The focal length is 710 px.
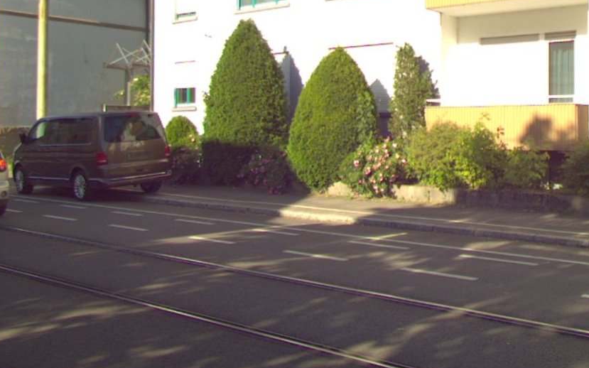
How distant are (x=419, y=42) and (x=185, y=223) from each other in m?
7.41

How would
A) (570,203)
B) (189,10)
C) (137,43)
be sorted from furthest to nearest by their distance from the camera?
(137,43) → (189,10) → (570,203)

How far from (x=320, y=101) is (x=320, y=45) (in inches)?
126

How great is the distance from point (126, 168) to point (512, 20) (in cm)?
923

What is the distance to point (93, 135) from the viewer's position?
644 inches

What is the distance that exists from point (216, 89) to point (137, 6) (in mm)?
15570

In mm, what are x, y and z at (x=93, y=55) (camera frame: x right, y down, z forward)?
(-8245, -5234, 30821)

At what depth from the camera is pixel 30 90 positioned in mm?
29177

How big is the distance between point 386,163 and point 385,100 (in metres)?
3.52

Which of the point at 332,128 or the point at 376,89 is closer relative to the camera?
the point at 332,128

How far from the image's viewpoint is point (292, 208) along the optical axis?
554 inches

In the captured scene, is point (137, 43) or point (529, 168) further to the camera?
point (137, 43)

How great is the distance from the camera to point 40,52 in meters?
29.3

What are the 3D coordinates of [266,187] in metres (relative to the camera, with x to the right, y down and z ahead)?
(-0.65, 0.07, 17.56)

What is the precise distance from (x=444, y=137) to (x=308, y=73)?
238 inches

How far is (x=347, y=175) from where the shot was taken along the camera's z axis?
1520 centimetres

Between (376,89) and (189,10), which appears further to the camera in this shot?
(189,10)

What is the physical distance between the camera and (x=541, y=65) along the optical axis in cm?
1500

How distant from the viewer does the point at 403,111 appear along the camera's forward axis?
1550 cm

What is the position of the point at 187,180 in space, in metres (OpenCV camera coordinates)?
(-2.72, -0.13, 19.31)

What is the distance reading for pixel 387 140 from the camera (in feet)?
55.7

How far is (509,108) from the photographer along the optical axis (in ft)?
46.1

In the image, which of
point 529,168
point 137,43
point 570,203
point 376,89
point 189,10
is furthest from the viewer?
point 137,43
